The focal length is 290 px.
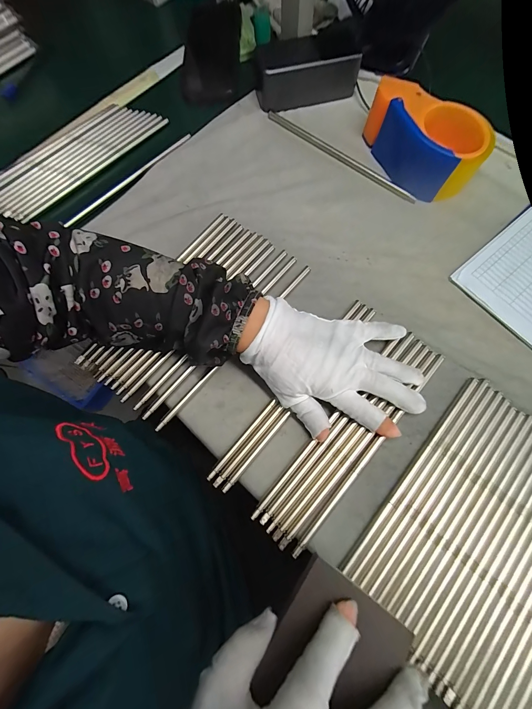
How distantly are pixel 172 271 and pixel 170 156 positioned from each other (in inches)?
9.71

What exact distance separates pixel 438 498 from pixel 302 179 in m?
0.38

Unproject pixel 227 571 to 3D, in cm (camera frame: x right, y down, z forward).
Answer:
(-4.1, 22.7, 30.8)

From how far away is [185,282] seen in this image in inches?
9.11

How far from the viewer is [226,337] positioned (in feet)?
0.78

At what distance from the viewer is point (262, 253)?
13.10 inches

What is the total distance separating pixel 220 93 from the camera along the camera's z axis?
409mm

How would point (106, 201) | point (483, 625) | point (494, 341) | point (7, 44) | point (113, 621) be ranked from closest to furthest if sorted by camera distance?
1. point (113, 621)
2. point (483, 625)
3. point (494, 341)
4. point (106, 201)
5. point (7, 44)

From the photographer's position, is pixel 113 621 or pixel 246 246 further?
pixel 246 246

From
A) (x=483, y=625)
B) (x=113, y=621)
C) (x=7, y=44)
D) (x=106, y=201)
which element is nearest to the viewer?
(x=113, y=621)

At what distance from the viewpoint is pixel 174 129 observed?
0.40 m

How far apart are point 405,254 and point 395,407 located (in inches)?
7.09

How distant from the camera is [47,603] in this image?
0.434ft

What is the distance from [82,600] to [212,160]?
43.9 centimetres

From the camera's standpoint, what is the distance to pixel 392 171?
1.216 feet

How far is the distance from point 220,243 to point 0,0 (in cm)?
55.1

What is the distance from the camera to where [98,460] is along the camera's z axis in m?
0.19

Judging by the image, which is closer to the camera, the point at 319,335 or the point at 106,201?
the point at 319,335

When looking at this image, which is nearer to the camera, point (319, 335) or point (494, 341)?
point (319, 335)

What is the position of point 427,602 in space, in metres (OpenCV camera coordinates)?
(0.125, 0.193, 0.228)

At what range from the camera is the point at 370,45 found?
39.1 centimetres

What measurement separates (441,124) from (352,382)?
31.6 cm

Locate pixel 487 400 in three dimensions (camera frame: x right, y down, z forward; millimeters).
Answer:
(210, 44, 278)
